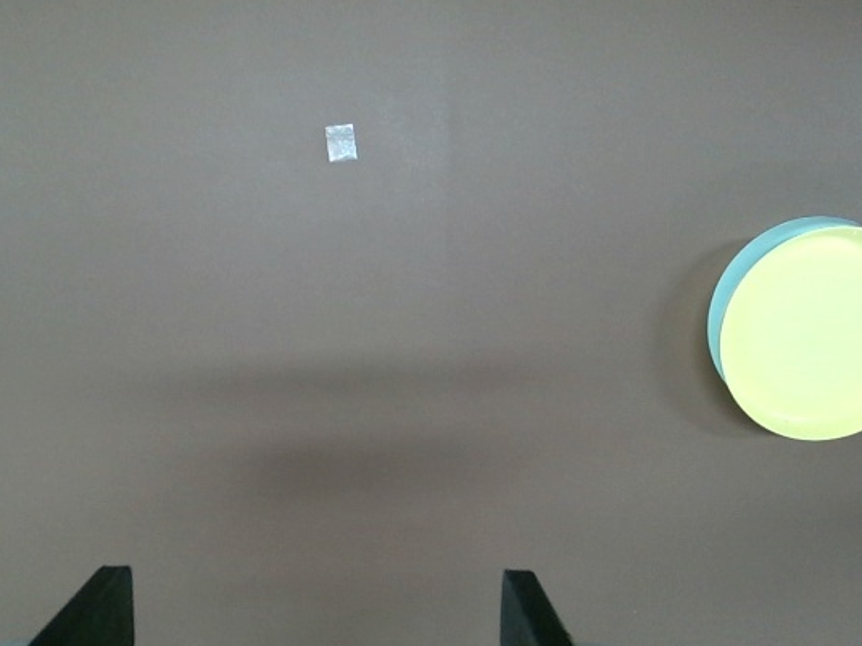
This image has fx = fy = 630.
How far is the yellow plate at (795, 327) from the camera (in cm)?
56.3
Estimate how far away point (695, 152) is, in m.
0.533
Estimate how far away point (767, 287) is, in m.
0.540
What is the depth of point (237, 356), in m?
0.562
